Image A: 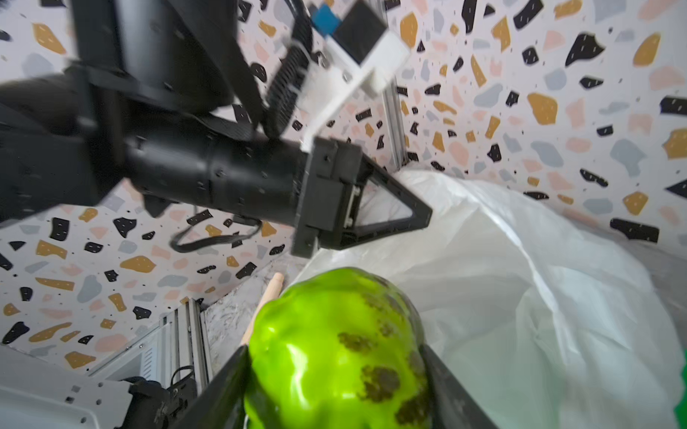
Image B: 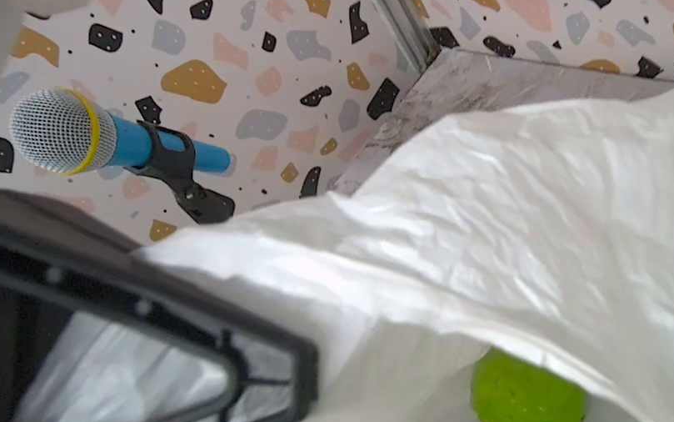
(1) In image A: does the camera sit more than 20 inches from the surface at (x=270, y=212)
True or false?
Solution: False
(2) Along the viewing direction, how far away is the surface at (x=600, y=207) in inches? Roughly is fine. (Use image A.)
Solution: 18 inches
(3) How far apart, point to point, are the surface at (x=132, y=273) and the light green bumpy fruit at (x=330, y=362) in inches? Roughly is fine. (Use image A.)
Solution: 27 inches
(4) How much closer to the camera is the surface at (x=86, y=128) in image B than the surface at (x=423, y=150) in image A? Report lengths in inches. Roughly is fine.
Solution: 13 inches
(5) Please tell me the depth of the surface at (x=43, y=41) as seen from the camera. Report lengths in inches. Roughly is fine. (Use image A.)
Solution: 14 inches
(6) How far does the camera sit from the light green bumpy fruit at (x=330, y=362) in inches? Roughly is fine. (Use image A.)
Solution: 3 inches
